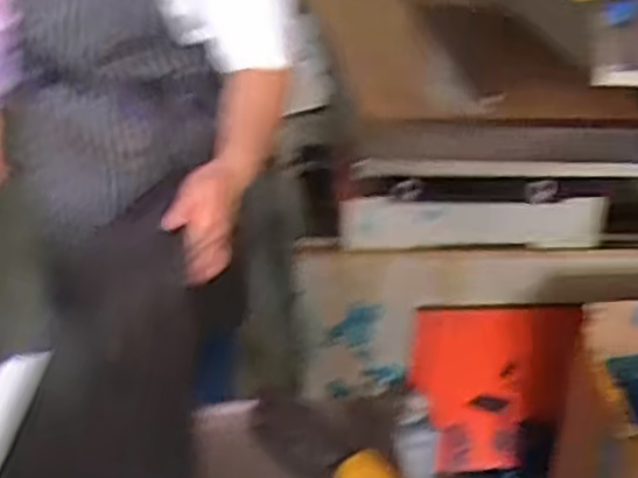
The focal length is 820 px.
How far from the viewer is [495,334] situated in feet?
5.27

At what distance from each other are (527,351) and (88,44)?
1.01 metres

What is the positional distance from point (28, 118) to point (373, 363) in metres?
0.82

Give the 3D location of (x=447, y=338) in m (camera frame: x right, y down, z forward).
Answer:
(0.251, 0.194, 1.600)

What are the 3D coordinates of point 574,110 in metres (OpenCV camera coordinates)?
(0.427, -0.215, 1.355)

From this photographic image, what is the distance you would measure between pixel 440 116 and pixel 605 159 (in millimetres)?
265

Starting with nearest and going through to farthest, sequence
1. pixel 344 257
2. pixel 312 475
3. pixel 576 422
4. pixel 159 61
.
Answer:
pixel 312 475
pixel 159 61
pixel 576 422
pixel 344 257

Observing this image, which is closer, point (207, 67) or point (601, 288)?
point (207, 67)

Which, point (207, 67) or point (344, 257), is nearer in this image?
point (207, 67)

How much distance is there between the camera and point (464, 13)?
6.972 feet

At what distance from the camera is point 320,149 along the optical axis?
1.87 meters

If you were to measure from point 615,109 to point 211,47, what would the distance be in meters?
0.69

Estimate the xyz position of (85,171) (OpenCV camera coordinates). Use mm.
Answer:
(-336, -97, 1204)

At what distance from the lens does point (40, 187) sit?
124.3 centimetres

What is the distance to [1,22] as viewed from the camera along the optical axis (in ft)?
4.08

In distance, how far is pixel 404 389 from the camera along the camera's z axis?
164.0cm

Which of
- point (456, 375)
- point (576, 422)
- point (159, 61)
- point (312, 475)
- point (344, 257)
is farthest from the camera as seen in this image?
point (456, 375)

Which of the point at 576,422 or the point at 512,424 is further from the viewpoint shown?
the point at 512,424

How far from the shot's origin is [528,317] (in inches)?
63.04

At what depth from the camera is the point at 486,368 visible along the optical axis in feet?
5.38

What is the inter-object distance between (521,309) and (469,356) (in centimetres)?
14.0

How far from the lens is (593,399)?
1298mm

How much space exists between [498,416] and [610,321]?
0.40 m
